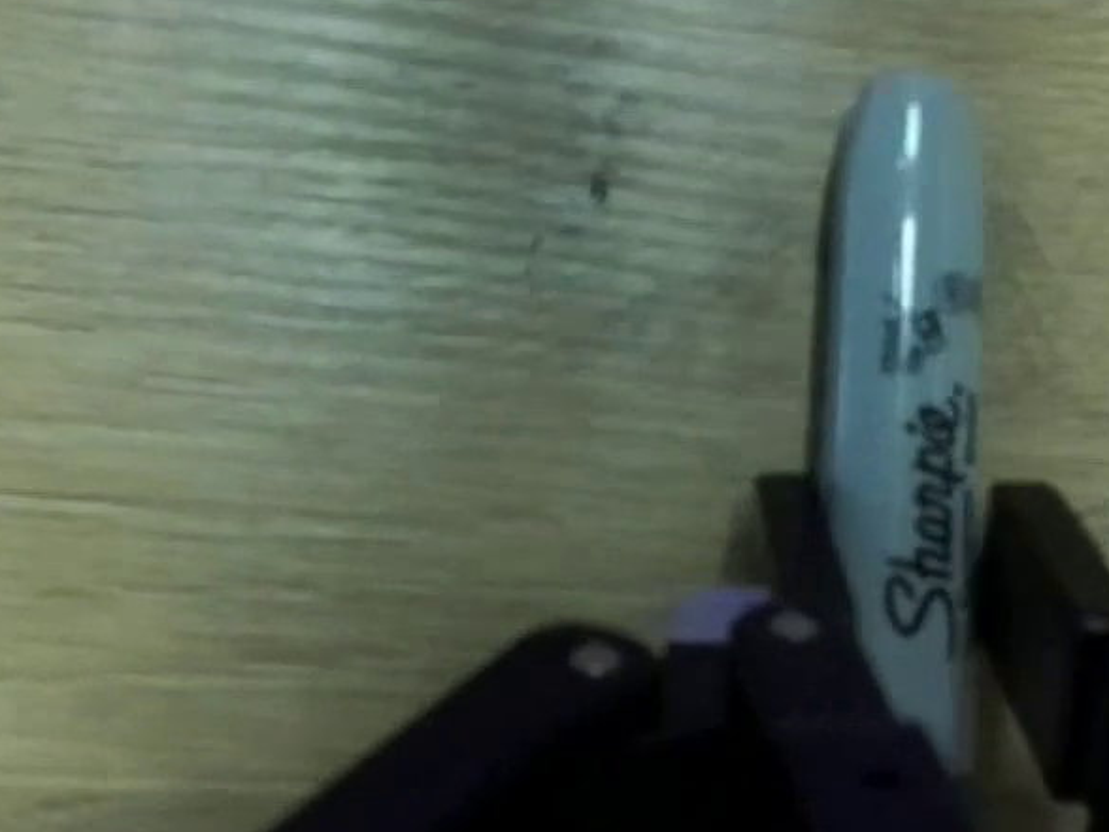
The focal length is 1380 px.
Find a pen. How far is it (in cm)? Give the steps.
Position in the image: (904, 310)
Opposite edges: (814, 423), (978, 424)
Apparent span = √((978 - 814)² + (424 - 423)²) = 164 px
True span ≈ 2.0 cm
Depth = focal length × true span / apparent span = 1380 × 2.0 / 164 = 16.8 cm
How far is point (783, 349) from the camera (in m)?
0.190
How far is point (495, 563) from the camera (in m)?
0.187
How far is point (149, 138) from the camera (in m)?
0.186
